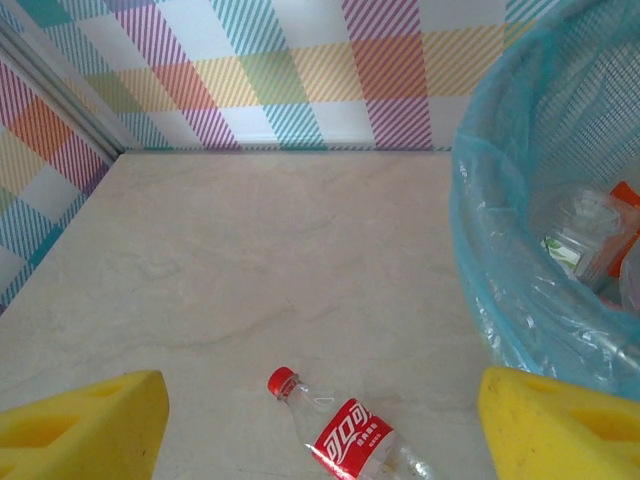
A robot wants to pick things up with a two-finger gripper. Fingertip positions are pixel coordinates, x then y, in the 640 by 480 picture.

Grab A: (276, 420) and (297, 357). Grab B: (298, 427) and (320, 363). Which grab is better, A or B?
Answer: A

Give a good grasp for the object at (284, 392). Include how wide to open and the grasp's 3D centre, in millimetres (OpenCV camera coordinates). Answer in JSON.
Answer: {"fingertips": [[259, 404], [320, 370]], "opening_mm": 75, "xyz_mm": [-27, 156, 420]}

